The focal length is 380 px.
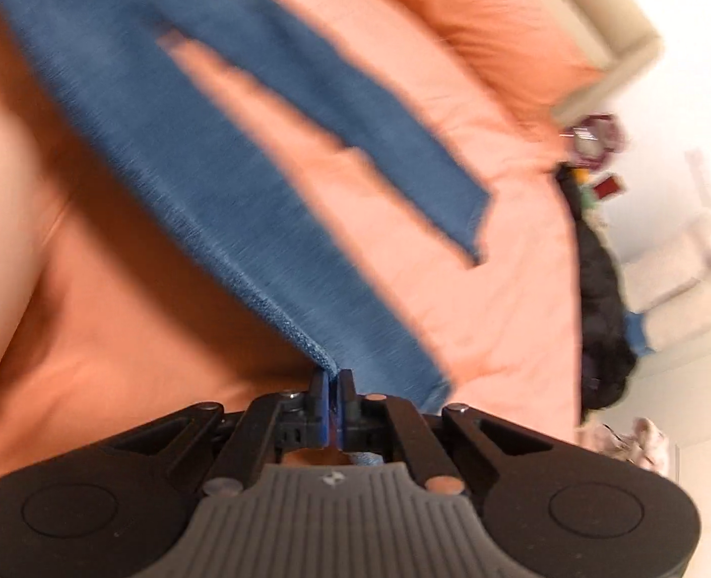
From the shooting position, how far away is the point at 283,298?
0.25 m

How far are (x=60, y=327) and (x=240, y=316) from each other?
119 mm

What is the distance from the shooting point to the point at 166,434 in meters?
0.07

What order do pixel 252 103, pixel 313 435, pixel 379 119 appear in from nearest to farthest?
1. pixel 313 435
2. pixel 252 103
3. pixel 379 119

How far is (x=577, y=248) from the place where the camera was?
2.697 feet

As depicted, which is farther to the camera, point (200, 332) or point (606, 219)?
point (606, 219)

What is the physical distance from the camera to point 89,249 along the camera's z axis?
192mm

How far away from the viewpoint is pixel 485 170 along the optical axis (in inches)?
22.28

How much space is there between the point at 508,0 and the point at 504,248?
74.1 cm

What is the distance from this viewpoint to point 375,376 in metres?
0.27

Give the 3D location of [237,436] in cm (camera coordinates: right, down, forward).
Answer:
(-2.5, 3.1, 7.2)

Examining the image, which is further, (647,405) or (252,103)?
(647,405)

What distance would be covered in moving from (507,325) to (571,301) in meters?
0.28

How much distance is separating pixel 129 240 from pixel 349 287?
16.2 centimetres

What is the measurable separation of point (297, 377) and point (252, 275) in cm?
7.4

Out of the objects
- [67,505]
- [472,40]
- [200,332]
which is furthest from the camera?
[472,40]

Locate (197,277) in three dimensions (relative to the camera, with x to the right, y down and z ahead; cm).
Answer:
(-10.2, -0.7, 22.9)

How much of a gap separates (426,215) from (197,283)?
0.850 feet

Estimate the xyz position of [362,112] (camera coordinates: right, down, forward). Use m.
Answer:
(0.010, -0.204, 0.399)

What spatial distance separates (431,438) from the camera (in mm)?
75

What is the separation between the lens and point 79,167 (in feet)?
0.65

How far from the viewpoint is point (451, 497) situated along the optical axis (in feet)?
0.17

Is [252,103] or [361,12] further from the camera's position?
[361,12]
